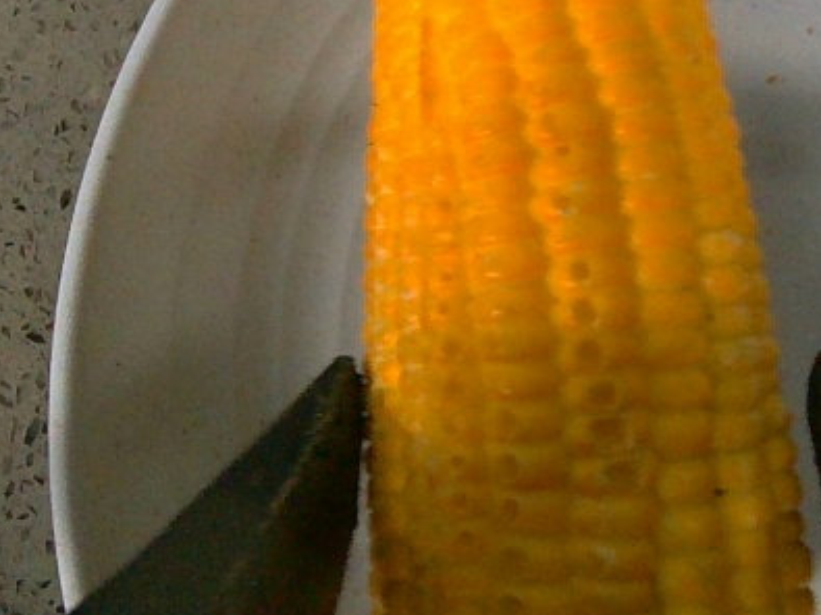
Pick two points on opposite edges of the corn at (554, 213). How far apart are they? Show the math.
Physical size ≈ 4.2 cm
Endpoints: (367, 218), (750, 208)
Apparent size = √((750 − 367)² + (218 − 208)²) = 383 px
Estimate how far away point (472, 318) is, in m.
0.08
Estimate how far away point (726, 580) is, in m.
0.08
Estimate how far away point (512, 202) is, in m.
0.08
